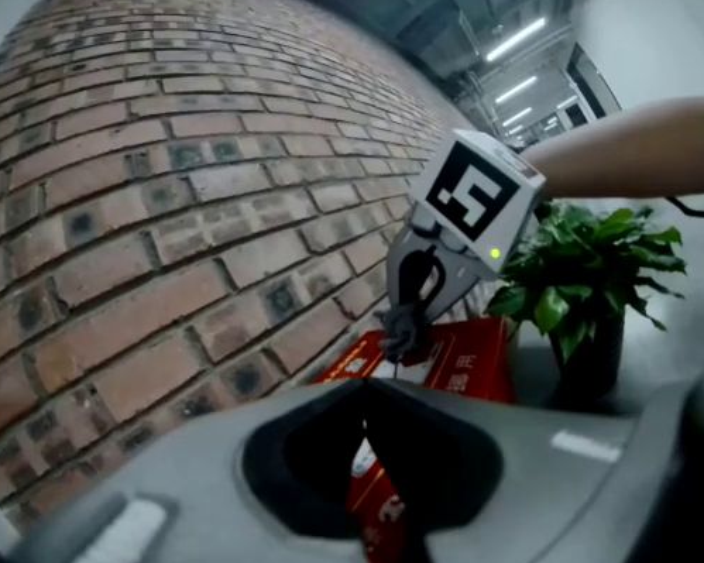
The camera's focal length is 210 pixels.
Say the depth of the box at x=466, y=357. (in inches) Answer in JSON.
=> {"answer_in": 6.2}
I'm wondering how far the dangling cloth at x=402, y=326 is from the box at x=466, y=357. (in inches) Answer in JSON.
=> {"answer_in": 2.8}
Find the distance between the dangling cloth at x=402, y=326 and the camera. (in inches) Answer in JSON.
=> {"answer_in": 8.4}
